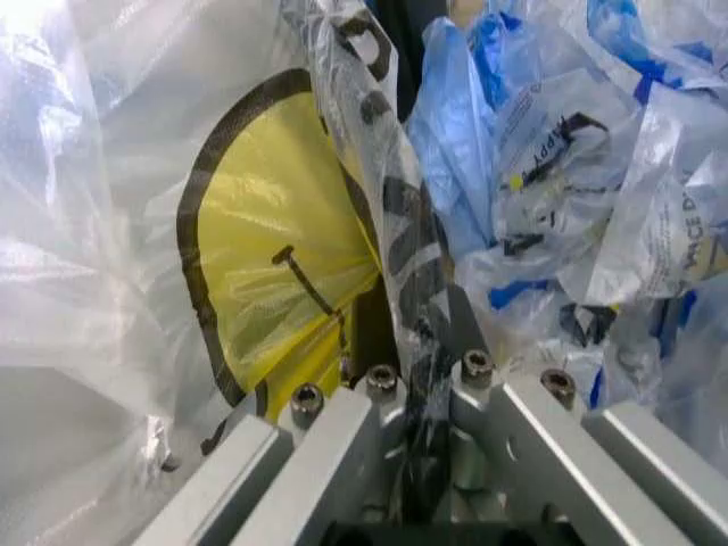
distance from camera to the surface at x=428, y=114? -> 65.0 cm.
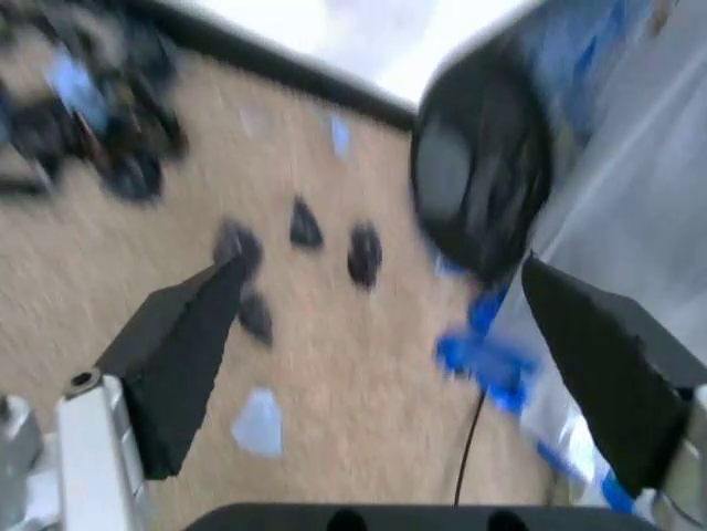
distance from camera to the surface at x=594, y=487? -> 59.0 cm.
